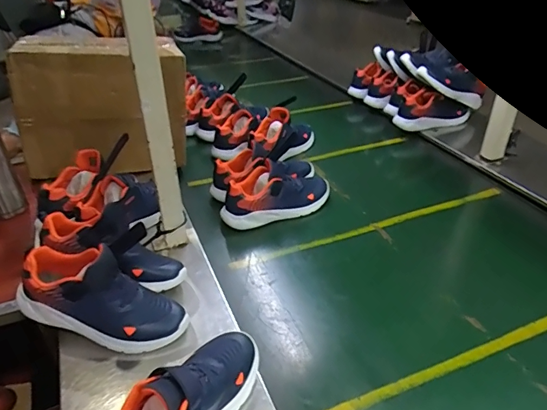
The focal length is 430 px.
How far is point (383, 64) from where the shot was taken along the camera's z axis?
150.9 cm

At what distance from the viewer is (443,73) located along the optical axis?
1279 millimetres

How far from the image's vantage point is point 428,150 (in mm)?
1366

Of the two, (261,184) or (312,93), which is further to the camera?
(312,93)

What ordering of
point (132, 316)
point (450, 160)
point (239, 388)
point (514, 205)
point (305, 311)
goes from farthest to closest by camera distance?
point (450, 160), point (514, 205), point (305, 311), point (132, 316), point (239, 388)

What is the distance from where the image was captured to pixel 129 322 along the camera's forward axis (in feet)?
2.096

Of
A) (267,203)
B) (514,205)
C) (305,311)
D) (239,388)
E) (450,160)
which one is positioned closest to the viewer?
(239,388)

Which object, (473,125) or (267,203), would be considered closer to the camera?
(267,203)

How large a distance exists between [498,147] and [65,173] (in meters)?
1.061

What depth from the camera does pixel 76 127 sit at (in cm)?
97.6

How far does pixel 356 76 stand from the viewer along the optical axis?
153.5 centimetres

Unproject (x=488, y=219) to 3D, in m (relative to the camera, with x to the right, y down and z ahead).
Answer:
(0.558, 0.037, 1.106)

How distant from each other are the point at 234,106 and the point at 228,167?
0.397 metres

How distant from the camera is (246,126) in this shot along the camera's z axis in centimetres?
122.9

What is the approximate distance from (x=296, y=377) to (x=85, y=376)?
12.35 inches

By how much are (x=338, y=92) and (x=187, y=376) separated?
64.70 inches

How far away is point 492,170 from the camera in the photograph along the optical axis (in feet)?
3.704

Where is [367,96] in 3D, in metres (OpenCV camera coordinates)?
(0.331, -0.384, 1.503)

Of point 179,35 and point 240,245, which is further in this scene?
point 179,35

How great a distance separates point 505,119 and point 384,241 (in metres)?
0.500

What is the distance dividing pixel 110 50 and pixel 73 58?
0.124m

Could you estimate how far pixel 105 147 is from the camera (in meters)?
1.068

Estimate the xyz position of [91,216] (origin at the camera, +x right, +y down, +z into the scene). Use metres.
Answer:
(-0.337, 0.022, 0.791)
